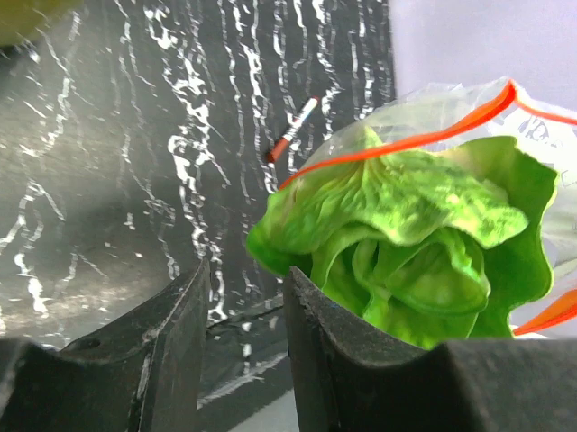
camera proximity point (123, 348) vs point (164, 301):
point (123, 348)
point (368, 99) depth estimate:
71.4 centimeters
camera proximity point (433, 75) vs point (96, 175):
point (96, 175)
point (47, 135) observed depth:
31.2 centimeters
